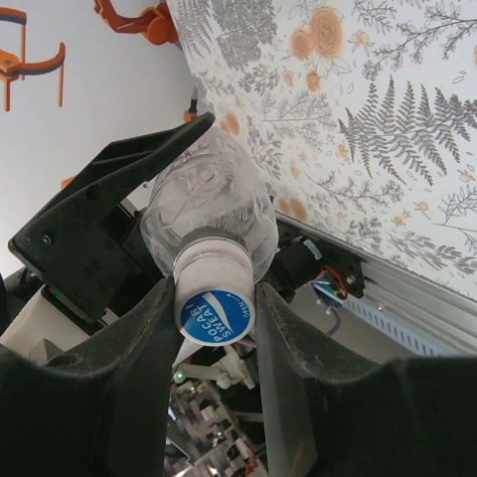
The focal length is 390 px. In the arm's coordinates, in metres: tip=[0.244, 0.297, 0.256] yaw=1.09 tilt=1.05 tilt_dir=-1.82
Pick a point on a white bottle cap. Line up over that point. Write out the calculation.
White bottle cap: pixel (215, 313)
Spot straight below the gripper: right of the picture
Error right in the picture ≈ 0.011 m, after correcting for the viewing angle (in raw pixels, the point is left of the landing spot)
Error up in the picture ≈ 0.008 m
Picture right, in the arm's axes = (cos(yaw), sin(yaw)) = (cos(1.09), sin(1.09)) = (0.462, 0.887)
Picture up, in the arm's axes = (-sin(yaw), cos(yaw)) = (-0.887, 0.462)
Move = error right × picture right + error up × picture up = 0.011 × (0.462, 0.887) + 0.008 × (-0.887, 0.462) = (-0.002, 0.013) m
Target = tip + move = (0.244, 0.297) + (-0.002, 0.013) = (0.242, 0.310) m
Length of the move = √((-0.002)² + 0.013²) = 0.013 m
Lined up before moving (within 0.02 m)? 0.013 < 0.02, so yes
